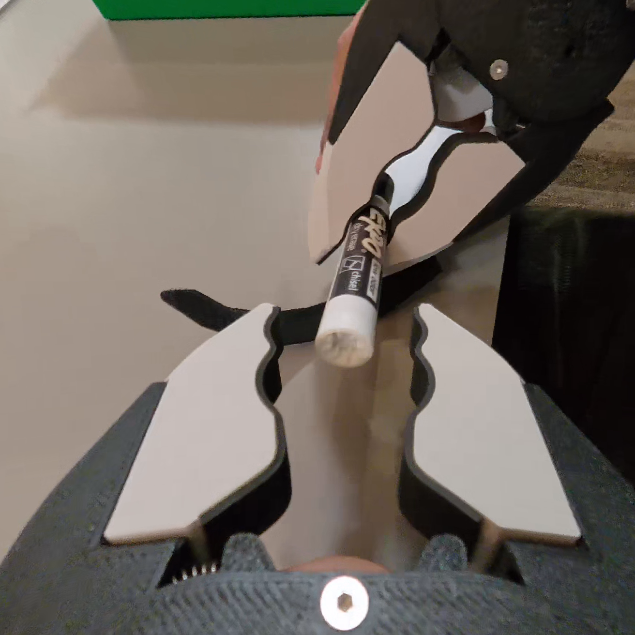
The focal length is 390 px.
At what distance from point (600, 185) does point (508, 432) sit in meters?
1.330

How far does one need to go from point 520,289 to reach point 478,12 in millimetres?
186

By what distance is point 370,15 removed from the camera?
13.4 cm

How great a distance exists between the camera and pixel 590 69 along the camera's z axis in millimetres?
128

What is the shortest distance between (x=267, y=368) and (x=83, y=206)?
25.5 centimetres

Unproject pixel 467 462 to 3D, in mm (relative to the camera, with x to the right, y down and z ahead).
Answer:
(29, 28, 70)

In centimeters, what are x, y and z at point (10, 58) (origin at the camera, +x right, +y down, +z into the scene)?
(-28.2, -23.8, 40.5)

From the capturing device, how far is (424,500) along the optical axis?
0.224 feet

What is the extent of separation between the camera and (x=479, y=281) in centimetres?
20.6

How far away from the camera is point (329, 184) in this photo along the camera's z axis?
0.164 metres

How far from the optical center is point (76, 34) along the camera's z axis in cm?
40.9

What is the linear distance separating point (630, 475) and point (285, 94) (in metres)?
0.339

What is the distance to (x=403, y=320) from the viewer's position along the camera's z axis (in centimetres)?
20.3

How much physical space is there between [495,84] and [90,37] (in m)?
0.418

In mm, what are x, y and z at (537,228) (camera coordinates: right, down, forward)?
(167, -66, 284)

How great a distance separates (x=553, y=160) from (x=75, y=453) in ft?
0.831

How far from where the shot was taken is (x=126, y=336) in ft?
0.756

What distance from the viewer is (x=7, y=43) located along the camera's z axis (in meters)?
0.421
